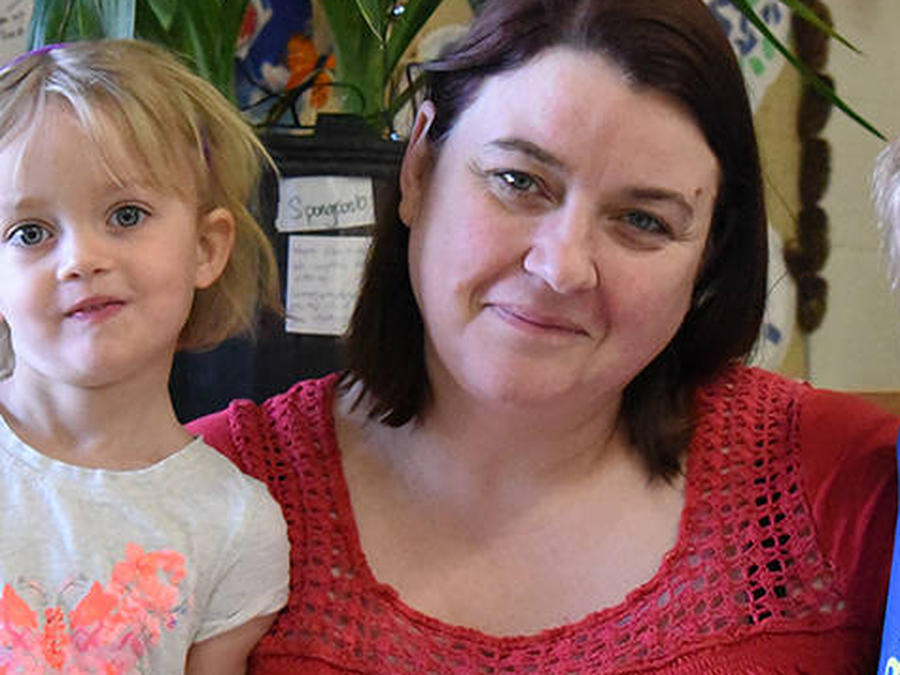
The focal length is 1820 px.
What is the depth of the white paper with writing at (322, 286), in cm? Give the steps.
Opposite edges: (327, 235), (327, 336)
Actual span ≈ 8.8 cm
Apparent span = 336 - 235 = 101 px
Depth = focal length * actual span / apparent span = 1820 * 8.8 / 101 = 158.6 cm
